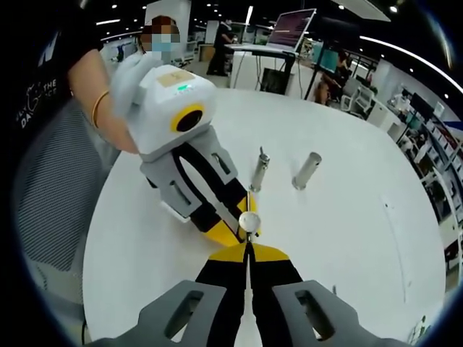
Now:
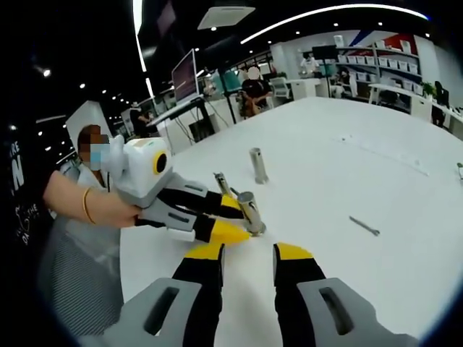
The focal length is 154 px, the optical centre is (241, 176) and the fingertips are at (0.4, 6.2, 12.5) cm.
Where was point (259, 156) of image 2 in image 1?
[315, 166]
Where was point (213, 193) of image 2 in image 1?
[238, 183]
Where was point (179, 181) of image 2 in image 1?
[210, 142]
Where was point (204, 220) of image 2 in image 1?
[208, 213]
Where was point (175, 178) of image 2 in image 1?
[207, 135]
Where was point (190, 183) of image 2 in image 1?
[221, 154]
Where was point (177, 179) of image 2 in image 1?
[210, 137]
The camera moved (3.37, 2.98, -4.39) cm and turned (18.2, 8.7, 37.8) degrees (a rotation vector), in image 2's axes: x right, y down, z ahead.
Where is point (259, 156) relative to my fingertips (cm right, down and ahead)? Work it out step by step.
Same point in image 1: (315, 166)
Lens distortion: too large to triangulate
Estimated depth ~ 25.7 cm
Right of the camera = (x - centre x) * depth / focal length = (259 - 241) * 25.7 / 154 = 3.0 cm
Down from the camera = (y - centre y) * depth / focal length = (156 - 176) * 25.7 / 154 = -3.3 cm
Offset = (right, down, depth) - fingertips = (3.0, -3.3, 25.7) - (0.4, 6.2, 12.5) = (2.6, -9.5, 13.2) cm
Between the fingers? no
